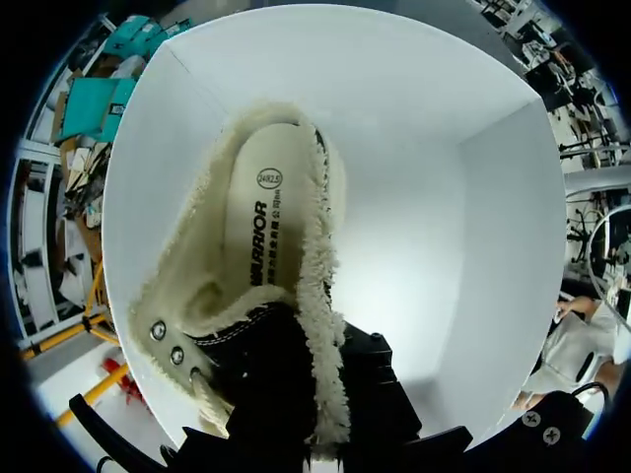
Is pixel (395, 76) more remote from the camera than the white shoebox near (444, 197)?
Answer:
No.
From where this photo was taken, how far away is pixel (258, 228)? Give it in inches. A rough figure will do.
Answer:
Approximately 4 inches.
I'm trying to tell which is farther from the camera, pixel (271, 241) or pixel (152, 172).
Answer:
Pixel (152, 172).
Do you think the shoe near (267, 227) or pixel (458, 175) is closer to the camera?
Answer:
The shoe near (267, 227).
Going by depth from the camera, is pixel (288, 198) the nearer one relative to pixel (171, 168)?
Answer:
Yes.
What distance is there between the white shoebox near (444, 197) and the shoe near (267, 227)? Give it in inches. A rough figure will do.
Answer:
Approximately 8 inches.
